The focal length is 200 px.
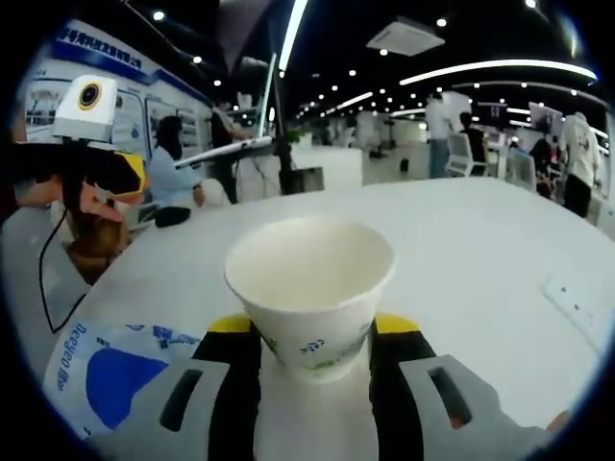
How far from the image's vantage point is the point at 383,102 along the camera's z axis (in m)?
4.251

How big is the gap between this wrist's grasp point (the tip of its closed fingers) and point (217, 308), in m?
0.102

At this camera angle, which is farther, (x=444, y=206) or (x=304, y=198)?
(x=304, y=198)

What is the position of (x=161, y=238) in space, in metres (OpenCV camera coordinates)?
(-0.288, 0.024, 0.314)

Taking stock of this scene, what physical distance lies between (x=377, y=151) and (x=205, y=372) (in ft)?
17.955

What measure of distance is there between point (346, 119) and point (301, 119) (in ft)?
3.670

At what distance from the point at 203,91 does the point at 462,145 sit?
5004 millimetres

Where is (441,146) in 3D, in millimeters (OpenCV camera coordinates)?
(1967, -1214, 2463)

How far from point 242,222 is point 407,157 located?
15.686ft

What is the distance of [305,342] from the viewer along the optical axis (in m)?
0.065

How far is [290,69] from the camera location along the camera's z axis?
355.0 cm

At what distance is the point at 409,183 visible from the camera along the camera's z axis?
1.636ft

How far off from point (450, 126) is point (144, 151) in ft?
13.640

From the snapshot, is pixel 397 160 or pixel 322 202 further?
pixel 397 160

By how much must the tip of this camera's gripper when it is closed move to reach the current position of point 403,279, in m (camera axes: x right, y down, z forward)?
(0.074, -0.005, 0.045)

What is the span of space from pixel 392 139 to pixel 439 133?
7.641ft

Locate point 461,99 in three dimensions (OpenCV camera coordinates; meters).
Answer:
(3.414, -2.897, 2.995)

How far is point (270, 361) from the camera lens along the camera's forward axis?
0.111 metres

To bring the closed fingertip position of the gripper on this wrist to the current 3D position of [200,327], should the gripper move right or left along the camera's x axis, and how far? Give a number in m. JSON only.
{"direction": "left", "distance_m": 0.105}

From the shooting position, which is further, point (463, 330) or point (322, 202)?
point (322, 202)

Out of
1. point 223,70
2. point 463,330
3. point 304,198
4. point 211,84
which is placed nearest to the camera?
point 463,330

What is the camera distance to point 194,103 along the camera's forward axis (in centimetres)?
307.6

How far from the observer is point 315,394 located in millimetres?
88

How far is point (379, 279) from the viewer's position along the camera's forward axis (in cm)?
6.9

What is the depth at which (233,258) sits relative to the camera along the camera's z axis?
0.266ft

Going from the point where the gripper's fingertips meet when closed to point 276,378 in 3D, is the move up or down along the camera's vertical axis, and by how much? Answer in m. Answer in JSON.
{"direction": "down", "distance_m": 0.038}

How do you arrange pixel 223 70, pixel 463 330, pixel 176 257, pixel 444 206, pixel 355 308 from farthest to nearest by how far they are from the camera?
pixel 223 70 > pixel 444 206 > pixel 176 257 > pixel 463 330 > pixel 355 308
